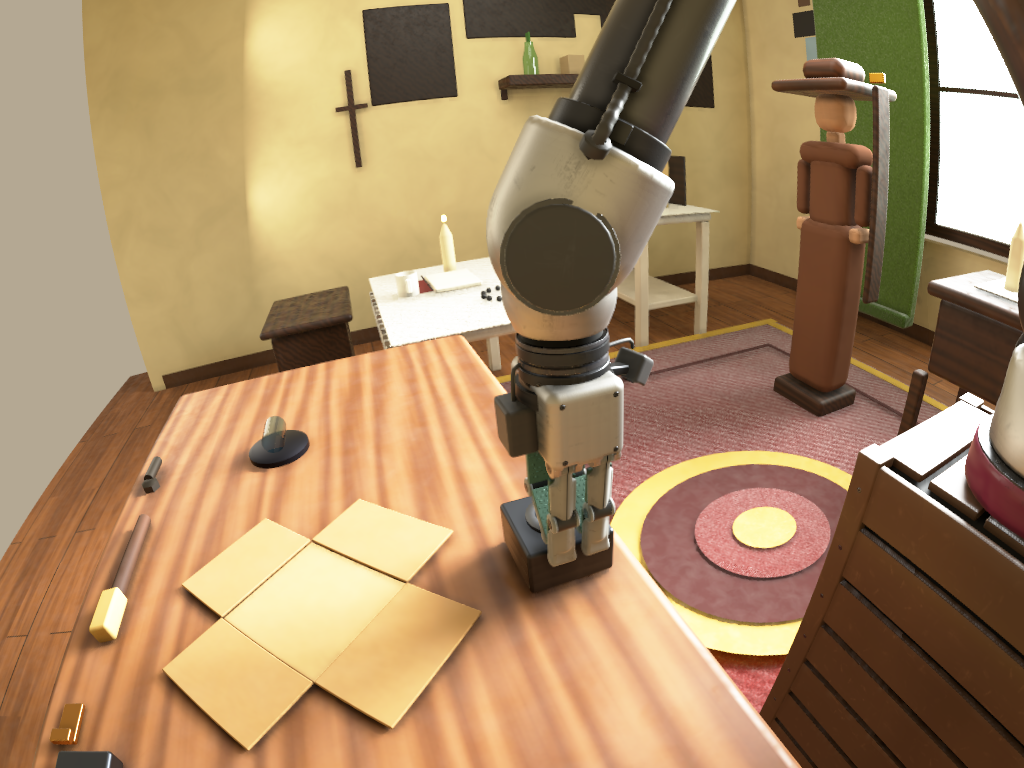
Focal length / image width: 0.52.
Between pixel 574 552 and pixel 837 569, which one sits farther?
pixel 837 569

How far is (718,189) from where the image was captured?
3868mm

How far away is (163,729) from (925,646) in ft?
2.25

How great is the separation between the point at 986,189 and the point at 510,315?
3.27 metres

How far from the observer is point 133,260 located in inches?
107.43

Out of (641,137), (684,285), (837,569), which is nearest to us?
(641,137)

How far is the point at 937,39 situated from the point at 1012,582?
3376 mm

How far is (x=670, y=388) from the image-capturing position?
245.5 centimetres

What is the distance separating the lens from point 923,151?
6.729ft

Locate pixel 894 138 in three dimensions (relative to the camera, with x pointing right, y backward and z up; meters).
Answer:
(2.124, -2.200, 1.363)

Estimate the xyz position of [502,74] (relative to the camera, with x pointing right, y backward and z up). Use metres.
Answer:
(-0.061, -3.047, 2.003)

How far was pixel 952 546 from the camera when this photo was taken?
33.7 centimetres

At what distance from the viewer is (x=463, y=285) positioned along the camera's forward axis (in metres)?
2.14

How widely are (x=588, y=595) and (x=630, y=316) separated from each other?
320.2cm

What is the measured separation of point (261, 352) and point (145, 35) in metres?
2.26

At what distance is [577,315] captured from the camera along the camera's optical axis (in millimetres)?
313

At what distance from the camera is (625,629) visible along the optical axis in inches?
15.41

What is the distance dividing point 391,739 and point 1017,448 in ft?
1.80

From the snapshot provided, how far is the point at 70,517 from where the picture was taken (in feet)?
5.95

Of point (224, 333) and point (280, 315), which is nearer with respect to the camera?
point (280, 315)

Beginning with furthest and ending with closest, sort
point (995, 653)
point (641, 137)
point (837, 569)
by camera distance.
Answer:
1. point (837, 569)
2. point (995, 653)
3. point (641, 137)

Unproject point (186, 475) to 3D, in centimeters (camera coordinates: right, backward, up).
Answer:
(-46.0, -64.8, -12.9)

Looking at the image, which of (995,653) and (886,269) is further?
(886,269)
